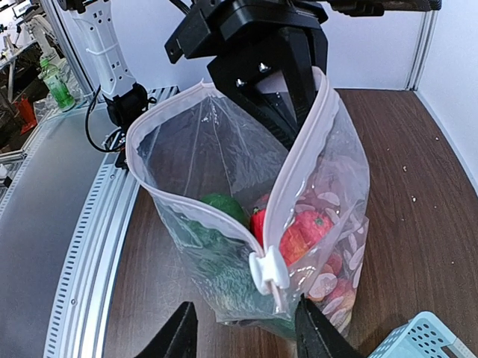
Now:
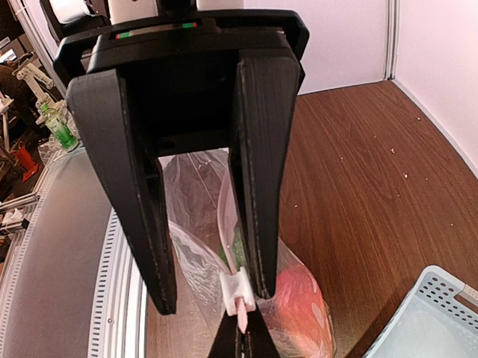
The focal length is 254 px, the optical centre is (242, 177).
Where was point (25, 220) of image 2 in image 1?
[8, 178]
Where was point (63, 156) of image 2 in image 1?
[57, 116]
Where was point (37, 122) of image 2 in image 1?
[39, 77]
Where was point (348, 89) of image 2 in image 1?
[367, 92]
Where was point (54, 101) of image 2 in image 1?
[60, 57]
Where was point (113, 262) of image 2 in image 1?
[86, 238]
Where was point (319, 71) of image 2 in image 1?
[339, 68]
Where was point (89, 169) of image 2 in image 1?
[80, 133]
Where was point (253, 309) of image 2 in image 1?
on the gripper
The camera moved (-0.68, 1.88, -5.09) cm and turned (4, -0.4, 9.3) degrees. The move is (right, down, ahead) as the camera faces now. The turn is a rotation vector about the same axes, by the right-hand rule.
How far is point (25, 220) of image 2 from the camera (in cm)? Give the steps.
Match in image 1: (8, 178)
Lens distortion: too large to triangulate
Estimated depth ≈ 58.3 cm
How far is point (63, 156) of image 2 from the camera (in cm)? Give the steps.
Match in image 1: (57, 116)
Lens distortion: too large to triangulate
Estimated depth ≈ 79.0 cm
